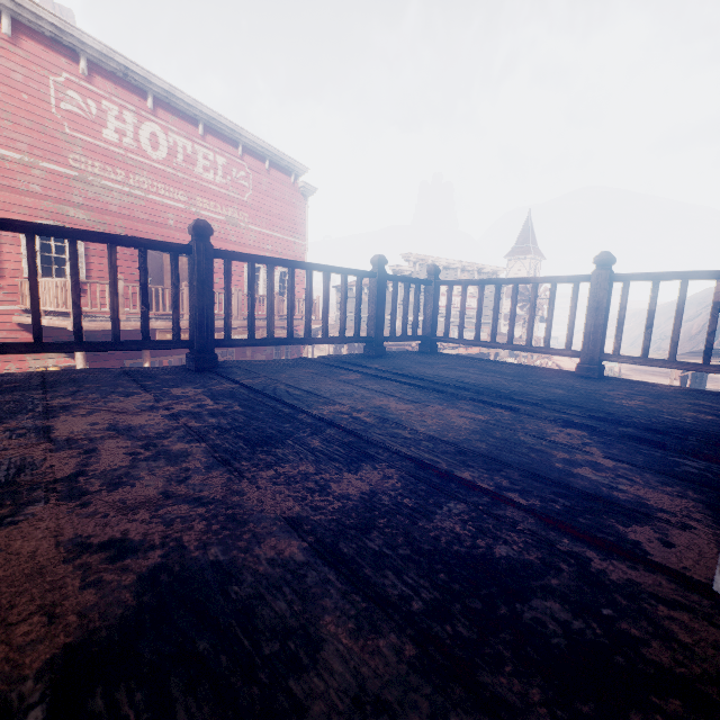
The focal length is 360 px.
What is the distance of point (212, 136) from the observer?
47.9ft

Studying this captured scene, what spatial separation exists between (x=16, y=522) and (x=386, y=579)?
2.69 ft

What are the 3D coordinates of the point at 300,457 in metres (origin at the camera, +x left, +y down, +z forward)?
(0.21, 0.34, 1.25)

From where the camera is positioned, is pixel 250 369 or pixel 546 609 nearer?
pixel 546 609

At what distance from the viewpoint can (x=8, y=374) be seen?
2.26 meters

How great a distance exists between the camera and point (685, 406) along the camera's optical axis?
89.0 inches

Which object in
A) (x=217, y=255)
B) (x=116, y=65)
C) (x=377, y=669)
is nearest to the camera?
(x=377, y=669)

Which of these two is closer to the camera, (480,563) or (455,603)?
(455,603)

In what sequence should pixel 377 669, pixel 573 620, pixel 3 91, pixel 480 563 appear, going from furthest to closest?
pixel 3 91
pixel 480 563
pixel 573 620
pixel 377 669

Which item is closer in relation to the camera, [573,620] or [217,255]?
[573,620]

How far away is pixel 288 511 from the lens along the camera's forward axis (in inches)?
35.6

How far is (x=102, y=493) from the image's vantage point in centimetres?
93

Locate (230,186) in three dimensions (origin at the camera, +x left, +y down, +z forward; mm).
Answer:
(5640, -7544, 15625)

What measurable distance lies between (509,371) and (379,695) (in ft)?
10.5

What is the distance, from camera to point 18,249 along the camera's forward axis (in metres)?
9.80

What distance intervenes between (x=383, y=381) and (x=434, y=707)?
2226 millimetres

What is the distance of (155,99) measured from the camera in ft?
41.1

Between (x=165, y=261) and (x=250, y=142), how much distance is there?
6.81m

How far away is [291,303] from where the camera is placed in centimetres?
331

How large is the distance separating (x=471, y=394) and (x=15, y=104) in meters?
13.9

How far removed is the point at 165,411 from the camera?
5.50 ft

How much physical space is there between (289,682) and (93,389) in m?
2.03

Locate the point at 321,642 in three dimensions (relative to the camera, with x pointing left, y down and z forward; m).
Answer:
(0.06, 0.43, 0.55)
